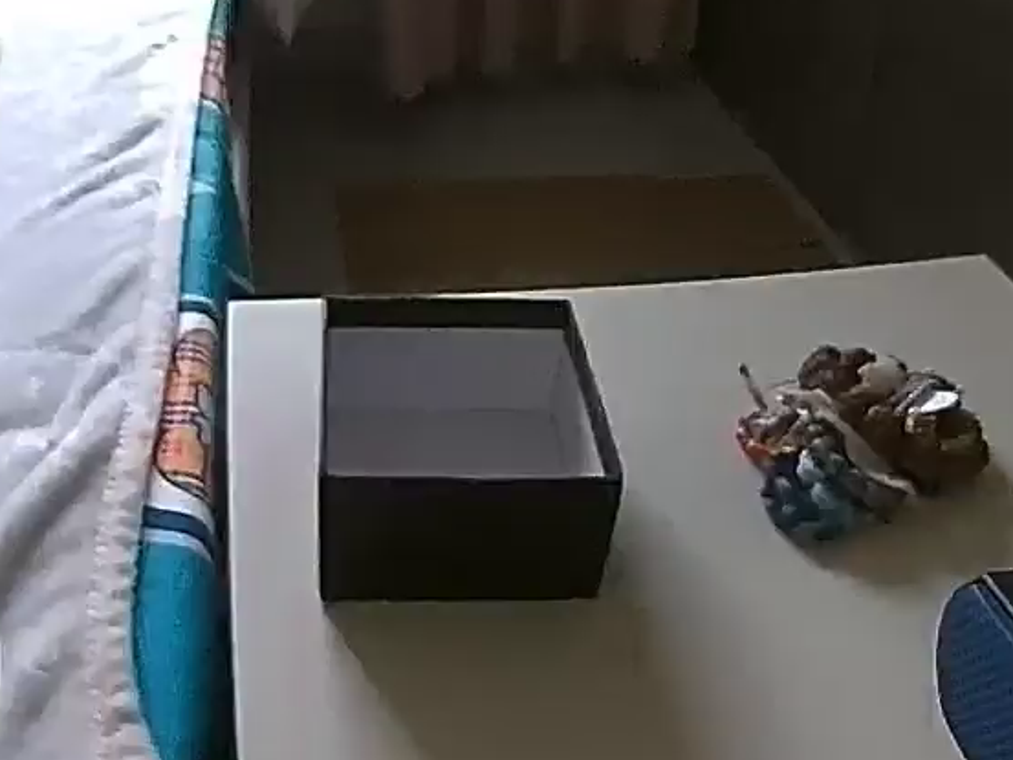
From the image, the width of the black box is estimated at 4 inches.
